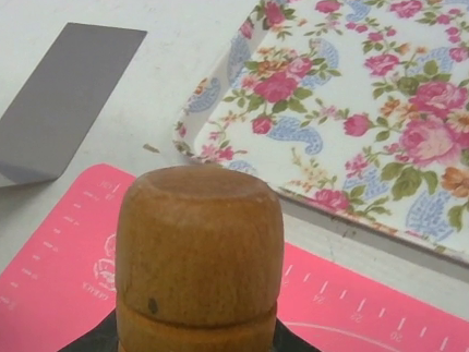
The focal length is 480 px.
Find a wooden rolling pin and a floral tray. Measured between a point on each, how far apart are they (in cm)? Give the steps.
Wooden rolling pin: pixel (201, 217), depth: about 7.3 cm
Floral tray: pixel (448, 111), depth: about 26.0 cm
Difference in the image plane: about 15.3 cm
Depth difference = 26.0 - 7.3 = 18.7 cm
Distance = sqrt(difference in the image plane^2 + depth difference^2) = sqrt(15.3^2 + 18.7^2) = 24.2 cm
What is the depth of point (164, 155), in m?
0.289
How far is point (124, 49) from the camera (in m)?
0.341
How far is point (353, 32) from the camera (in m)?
0.302
